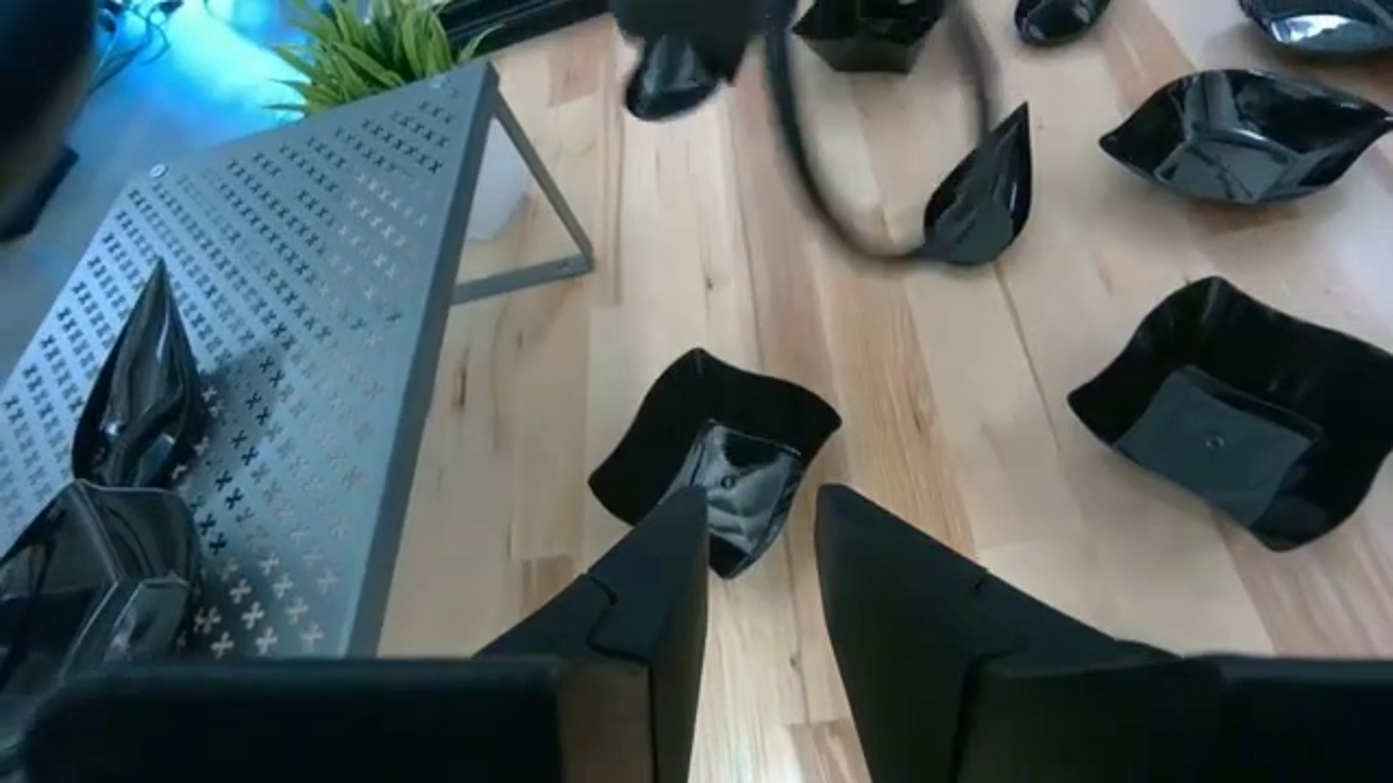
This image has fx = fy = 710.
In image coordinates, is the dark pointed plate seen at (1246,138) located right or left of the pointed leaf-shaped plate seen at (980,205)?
right
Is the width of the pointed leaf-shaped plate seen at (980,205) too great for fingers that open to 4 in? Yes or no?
no
